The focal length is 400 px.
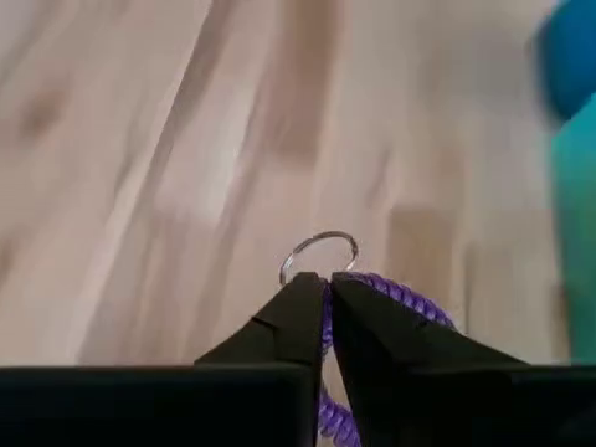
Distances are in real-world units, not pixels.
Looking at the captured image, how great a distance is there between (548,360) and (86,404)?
262 millimetres

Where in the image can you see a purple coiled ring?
[397,296]

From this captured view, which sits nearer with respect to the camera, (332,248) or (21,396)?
(21,396)

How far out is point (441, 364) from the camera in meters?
0.059

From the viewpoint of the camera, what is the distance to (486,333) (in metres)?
0.235

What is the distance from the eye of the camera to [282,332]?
0.225ft

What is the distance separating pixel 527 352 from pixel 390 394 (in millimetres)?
211

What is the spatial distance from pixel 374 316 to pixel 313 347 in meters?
0.018

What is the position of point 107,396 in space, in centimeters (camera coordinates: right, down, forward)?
(-1.7, 1.5, 3.4)

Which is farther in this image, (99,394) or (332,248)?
(332,248)

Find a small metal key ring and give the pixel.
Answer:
[319,252]

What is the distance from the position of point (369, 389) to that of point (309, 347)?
0.64 inches

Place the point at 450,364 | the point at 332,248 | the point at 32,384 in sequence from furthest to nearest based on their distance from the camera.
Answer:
1. the point at 332,248
2. the point at 450,364
3. the point at 32,384

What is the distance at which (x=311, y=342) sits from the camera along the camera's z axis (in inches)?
2.58

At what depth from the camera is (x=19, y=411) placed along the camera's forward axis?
3.5 cm

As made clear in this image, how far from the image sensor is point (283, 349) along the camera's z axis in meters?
0.063

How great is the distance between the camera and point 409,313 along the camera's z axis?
0.264 feet

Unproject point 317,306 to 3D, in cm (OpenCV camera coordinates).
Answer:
(0.4, 1.6, 8.1)

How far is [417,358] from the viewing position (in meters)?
0.061
